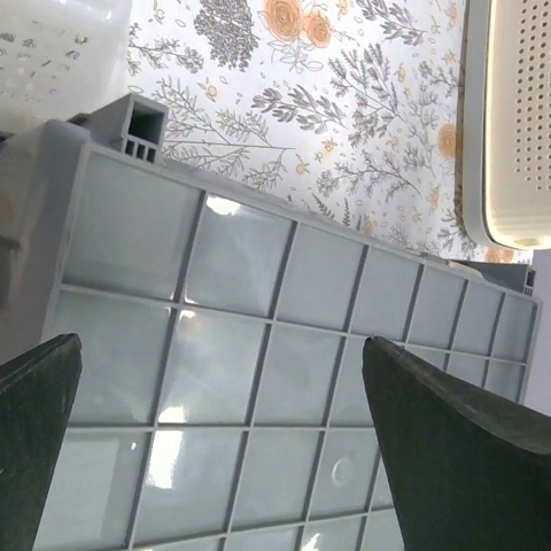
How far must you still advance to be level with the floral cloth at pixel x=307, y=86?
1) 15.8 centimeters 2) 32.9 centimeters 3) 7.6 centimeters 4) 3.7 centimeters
2) 32.9 centimeters
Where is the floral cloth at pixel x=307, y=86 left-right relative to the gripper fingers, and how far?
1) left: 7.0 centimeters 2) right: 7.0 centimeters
2) right: 7.0 centimeters
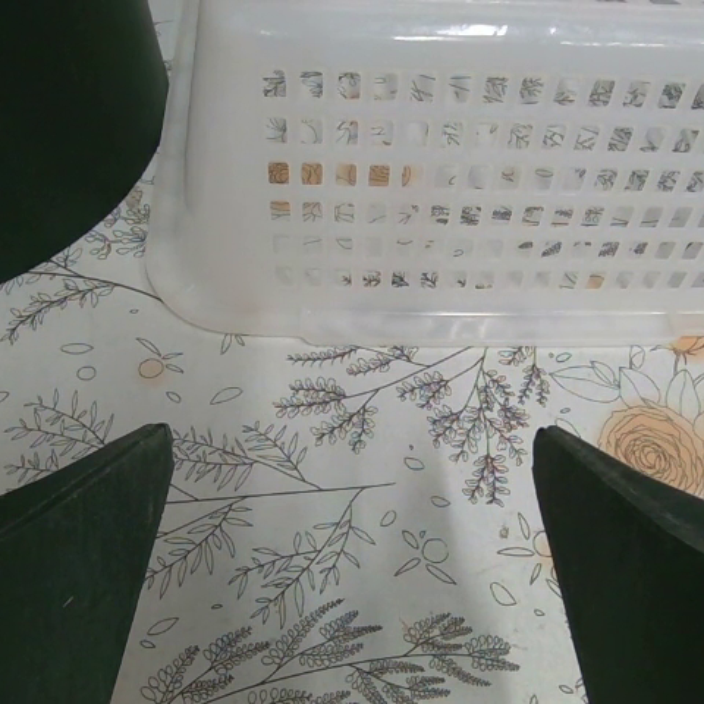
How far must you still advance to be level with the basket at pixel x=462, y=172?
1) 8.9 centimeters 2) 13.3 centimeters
1) 8.9 centimeters
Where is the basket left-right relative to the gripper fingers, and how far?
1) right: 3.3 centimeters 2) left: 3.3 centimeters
1) right: 3.3 centimeters
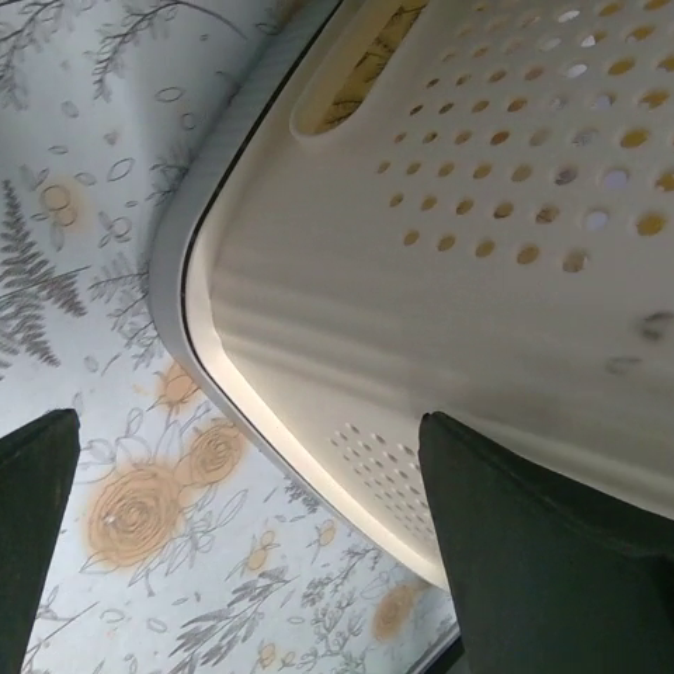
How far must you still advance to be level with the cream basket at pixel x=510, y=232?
1.8 centimeters
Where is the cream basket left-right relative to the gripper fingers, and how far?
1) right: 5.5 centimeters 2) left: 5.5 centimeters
1) right: 5.5 centimeters
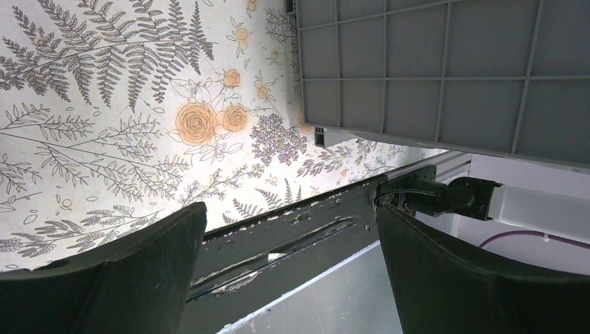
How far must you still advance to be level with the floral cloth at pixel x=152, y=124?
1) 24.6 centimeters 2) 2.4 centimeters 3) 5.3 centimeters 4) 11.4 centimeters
4) 11.4 centimeters
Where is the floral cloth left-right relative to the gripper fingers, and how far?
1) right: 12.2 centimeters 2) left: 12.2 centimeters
2) left: 12.2 centimeters
